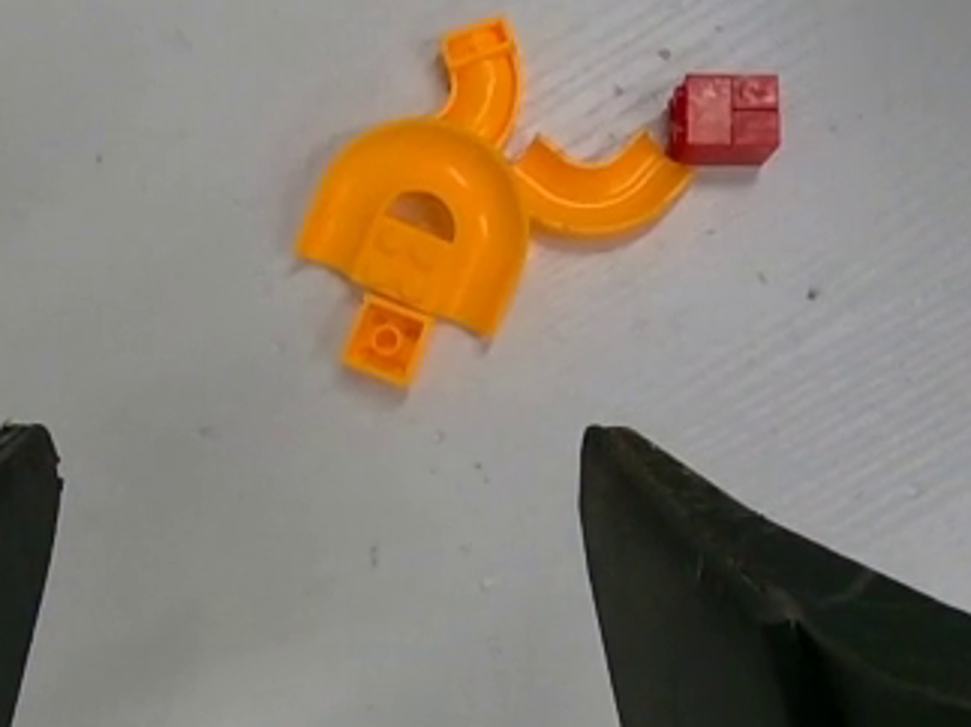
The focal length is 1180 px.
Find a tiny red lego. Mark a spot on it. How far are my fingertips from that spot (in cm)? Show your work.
Where the fingertips would meet: at (307, 451), depth ≈ 14.9 cm
Tiny red lego: at (722, 118), depth ≈ 24.5 cm
Forward = object depth - fingertip depth = 24.5 - 14.9 = 9.6 cm
Right of the fingertips ≈ 8.3 cm
Down from the fingertips ≈ -5.9 cm
Distance = √(forward² + right² + down²) = √(9.6² + 8.3² + (-5.9)²) = 14.0 cm
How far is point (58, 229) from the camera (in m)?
0.271
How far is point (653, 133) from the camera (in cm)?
26.2
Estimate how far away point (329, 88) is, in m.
0.270
